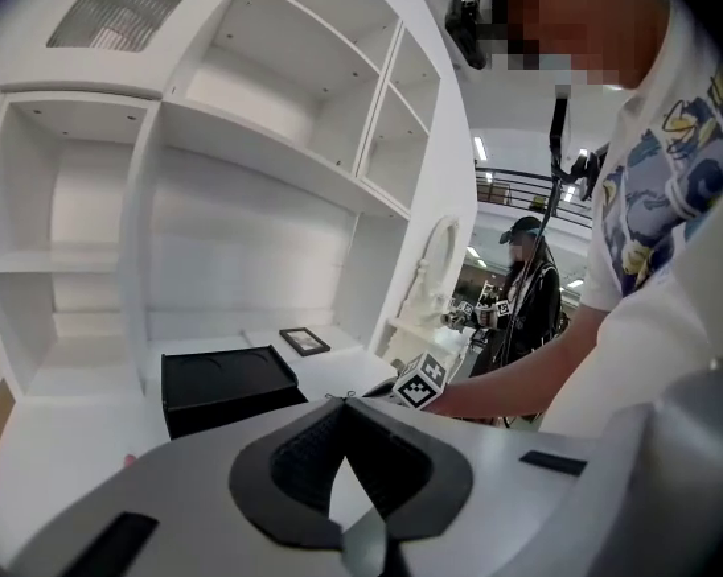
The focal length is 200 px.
Prompt: Between point <275, 145> and point <360, 292>, how far is it, in mm? A rough figure will do. Answer in JSON.
Response: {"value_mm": 578}

Prompt: Between point <420, 270> and point <489, 210>, how far is it, in mm? A rough figure will do. Answer in JSON.
Response: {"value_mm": 3638}

Prompt: Between point <444, 164> and point <406, 163>, how far is it, in mm? A rough figure will do. Answer in JSON.
Response: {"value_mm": 854}

Prompt: Point <444, 164> is less than 2000 millimeters from camera, true? Answer in JSON.
Response: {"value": true}

Prompt: How much more distant from the viewpoint is point <406, 163> than point <275, 145>, in mm? A rough figure will do. Answer in JSON.
Response: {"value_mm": 359}

Prompt: the depth at point <489, 210>, in mm? A rough figure will do. Answer in JSON.
Response: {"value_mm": 3765}

Prompt: Camera distance of point <372, 358>, in mm? A rough figure will do. Answer in JSON.
Response: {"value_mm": 695}

